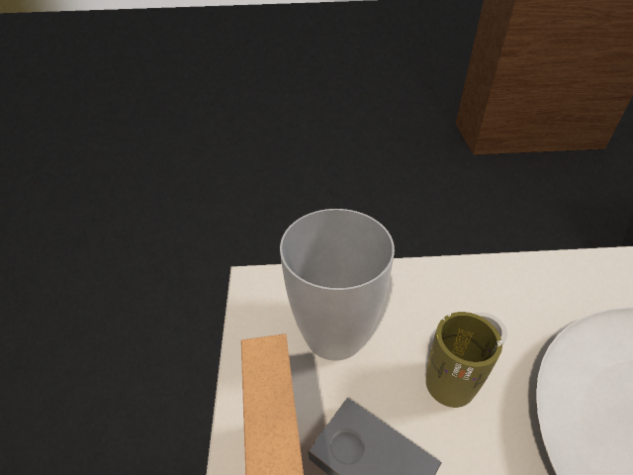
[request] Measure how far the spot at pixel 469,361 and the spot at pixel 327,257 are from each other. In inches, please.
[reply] 6.3
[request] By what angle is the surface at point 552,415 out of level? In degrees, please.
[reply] 28
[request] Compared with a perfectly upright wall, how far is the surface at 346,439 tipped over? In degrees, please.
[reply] 90
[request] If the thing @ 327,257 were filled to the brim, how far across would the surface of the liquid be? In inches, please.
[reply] 3.5
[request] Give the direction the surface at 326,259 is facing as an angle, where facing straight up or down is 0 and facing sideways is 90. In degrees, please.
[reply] 84
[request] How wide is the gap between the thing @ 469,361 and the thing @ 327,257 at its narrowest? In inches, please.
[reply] 1.9
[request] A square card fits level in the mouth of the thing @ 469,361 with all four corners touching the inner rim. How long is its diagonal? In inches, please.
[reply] 1.7
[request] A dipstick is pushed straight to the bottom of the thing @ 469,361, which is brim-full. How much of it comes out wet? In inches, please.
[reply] 2.7
